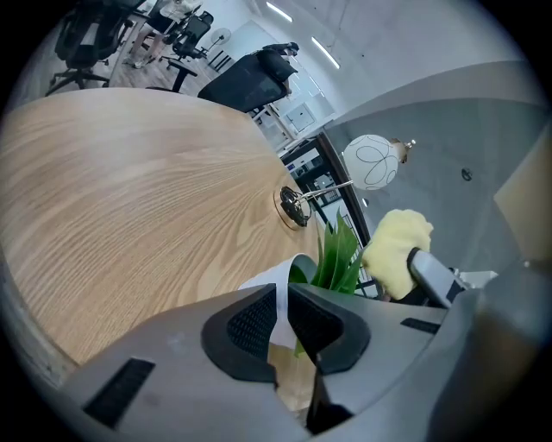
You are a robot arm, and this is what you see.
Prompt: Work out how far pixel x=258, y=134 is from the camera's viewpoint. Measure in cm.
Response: Around 52.7 centimetres.

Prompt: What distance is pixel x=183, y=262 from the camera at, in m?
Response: Roughly 0.120 metres from the viewpoint.

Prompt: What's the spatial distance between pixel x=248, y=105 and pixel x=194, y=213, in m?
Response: Best guess: 0.911 metres.

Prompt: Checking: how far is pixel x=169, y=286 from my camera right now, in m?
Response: Its depth is about 0.098 metres.

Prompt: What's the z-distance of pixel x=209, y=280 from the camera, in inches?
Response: Close to 5.3 inches.

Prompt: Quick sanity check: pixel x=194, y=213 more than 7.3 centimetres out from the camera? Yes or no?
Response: Yes.

